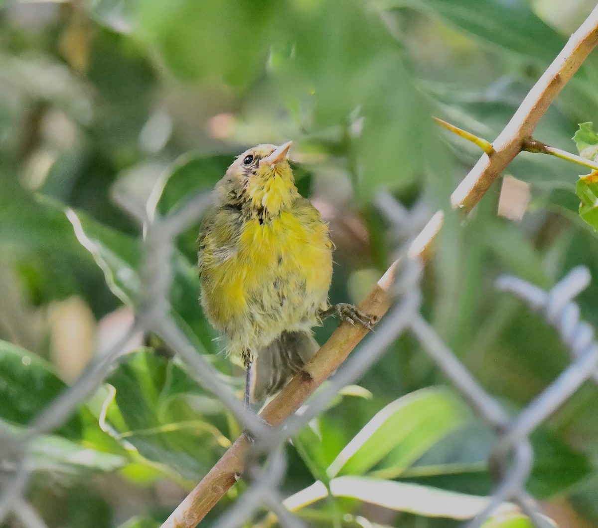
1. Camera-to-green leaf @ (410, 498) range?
The depth is 0.403 meters.
